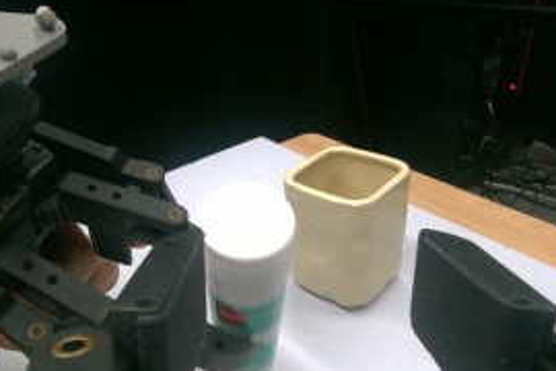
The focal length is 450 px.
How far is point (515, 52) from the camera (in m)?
1.790
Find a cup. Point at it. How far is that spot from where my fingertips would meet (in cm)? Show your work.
Where the fingertips would meet: pixel (297, 261), depth ~ 11.2 cm
Cup: pixel (346, 186), depth ~ 39.8 cm
Forward = object depth - fingertip depth = 39.8 - 11.2 = 28.6 cm
Right of the fingertips ~ 6.7 cm
Down from the fingertips ~ -4.9 cm
Total distance = sqrt(forward**2 + right**2 + down**2) = sqrt(28.6**2 + 6.7**2 + (-4.9)**2) = 29.8 cm
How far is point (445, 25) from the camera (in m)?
1.461
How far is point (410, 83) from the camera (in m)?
1.617
